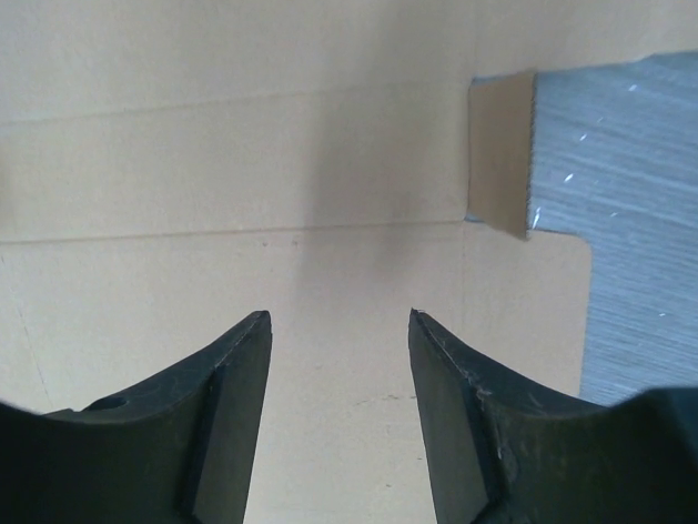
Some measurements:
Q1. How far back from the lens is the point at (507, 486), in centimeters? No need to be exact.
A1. 6

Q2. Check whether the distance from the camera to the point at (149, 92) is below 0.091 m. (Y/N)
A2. N.

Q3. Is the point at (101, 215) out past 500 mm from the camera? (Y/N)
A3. N.

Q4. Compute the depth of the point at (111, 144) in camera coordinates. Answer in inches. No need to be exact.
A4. 8

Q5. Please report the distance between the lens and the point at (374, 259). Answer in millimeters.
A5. 213

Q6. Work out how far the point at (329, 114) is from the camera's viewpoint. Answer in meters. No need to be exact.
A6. 0.20

